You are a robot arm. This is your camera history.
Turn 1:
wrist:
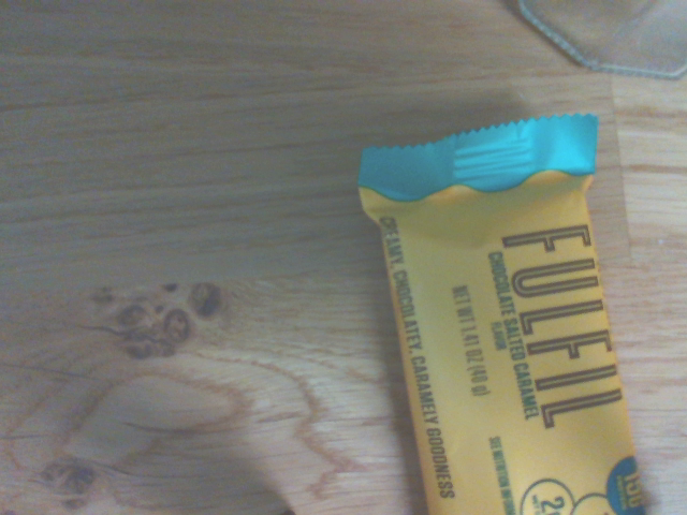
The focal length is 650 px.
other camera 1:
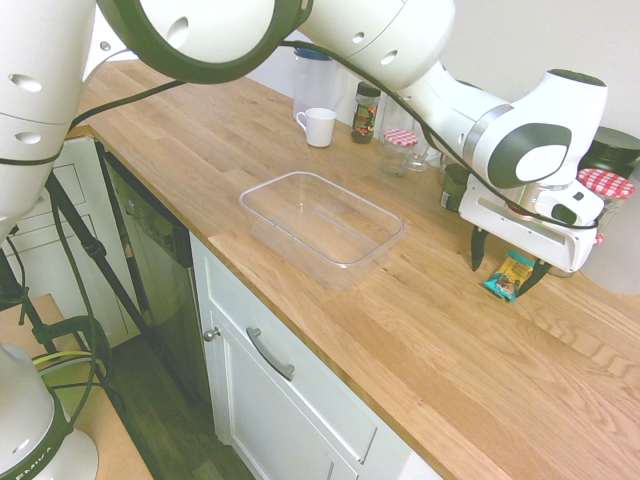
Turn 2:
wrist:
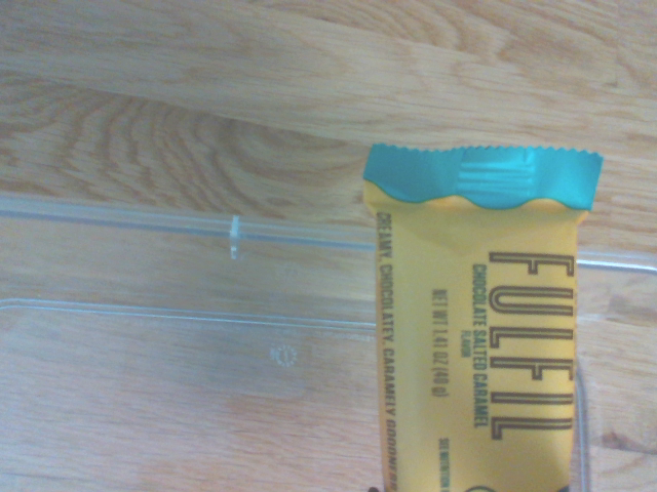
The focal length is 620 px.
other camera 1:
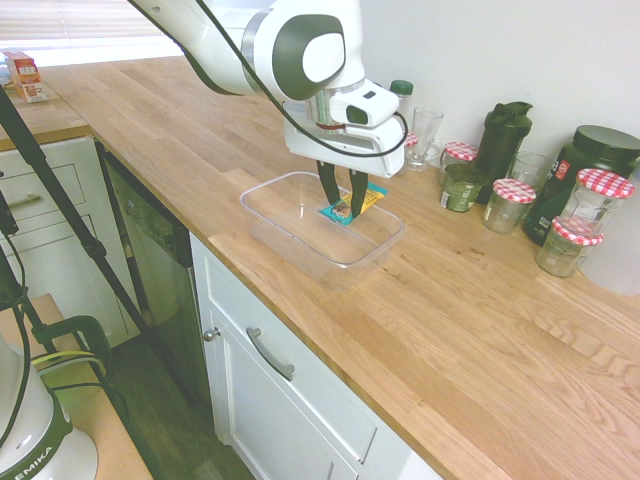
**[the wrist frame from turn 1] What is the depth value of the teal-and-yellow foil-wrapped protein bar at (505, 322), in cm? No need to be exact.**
14

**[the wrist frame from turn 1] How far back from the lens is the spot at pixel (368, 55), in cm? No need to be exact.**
17

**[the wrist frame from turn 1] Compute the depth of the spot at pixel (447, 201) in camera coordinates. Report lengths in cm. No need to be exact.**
15

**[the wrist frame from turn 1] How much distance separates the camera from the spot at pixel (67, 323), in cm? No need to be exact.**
16

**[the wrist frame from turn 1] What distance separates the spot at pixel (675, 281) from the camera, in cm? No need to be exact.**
17

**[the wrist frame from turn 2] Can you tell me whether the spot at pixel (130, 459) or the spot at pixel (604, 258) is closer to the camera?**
spot at pixel (130, 459)

